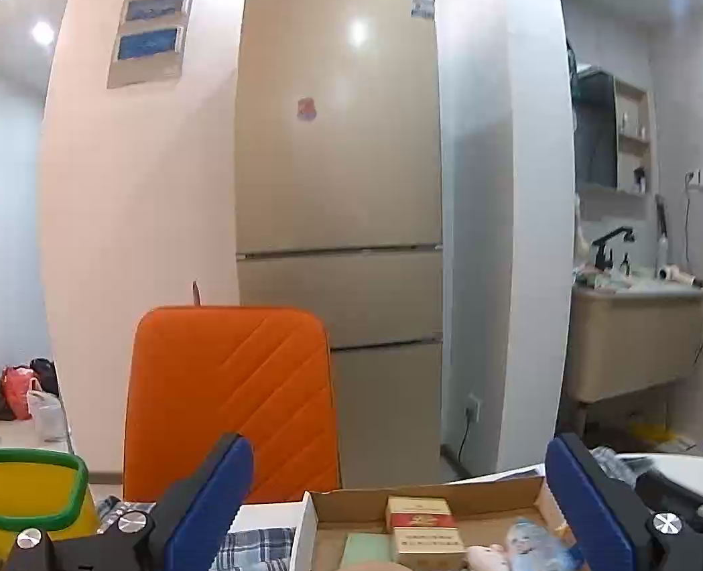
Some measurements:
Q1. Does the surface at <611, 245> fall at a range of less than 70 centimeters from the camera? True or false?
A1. false

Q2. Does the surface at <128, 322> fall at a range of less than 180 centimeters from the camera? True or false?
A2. true

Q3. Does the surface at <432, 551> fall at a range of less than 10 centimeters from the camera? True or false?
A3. false

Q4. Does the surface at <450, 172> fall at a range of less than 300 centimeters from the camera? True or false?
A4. true

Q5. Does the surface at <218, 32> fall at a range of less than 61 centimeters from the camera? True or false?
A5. false

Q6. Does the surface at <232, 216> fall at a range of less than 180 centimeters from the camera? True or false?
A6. true

